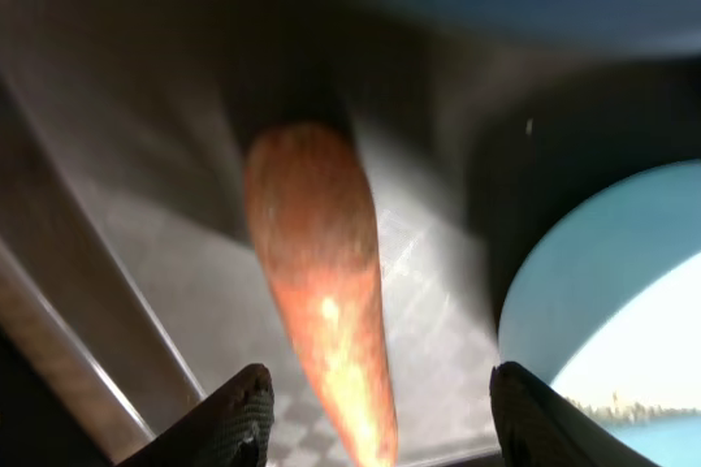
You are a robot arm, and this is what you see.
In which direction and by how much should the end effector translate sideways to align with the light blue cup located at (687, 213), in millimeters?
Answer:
Maybe 68 mm to the right.
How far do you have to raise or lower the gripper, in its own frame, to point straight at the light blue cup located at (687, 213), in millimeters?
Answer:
You'd move 36 mm up.
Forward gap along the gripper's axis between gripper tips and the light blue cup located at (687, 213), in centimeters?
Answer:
1.4 cm from the fingertips.
